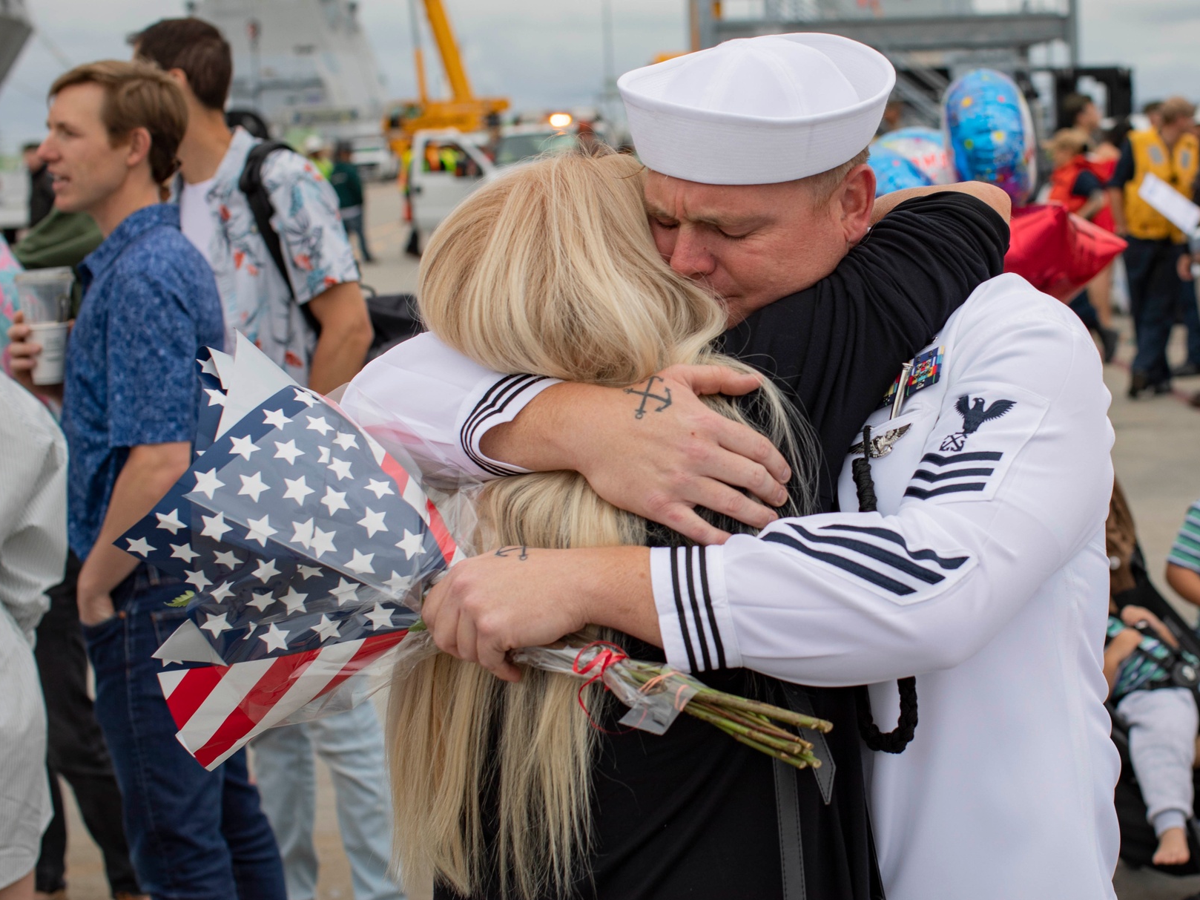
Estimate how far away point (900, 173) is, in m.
3.699
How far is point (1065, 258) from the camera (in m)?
3.230
